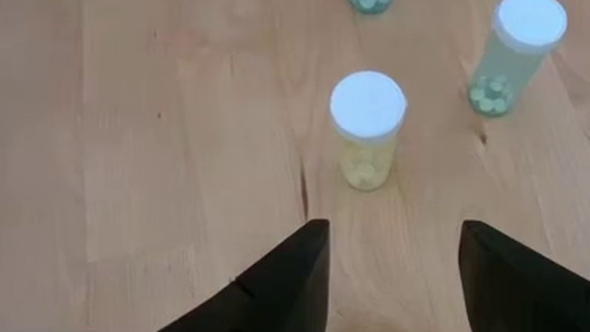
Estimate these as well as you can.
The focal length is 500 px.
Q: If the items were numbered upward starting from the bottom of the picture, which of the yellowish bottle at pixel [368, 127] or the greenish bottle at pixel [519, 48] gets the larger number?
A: The greenish bottle
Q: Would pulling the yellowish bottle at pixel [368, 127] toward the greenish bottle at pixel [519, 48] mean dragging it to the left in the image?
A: No
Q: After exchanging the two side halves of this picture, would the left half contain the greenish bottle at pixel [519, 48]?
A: Yes
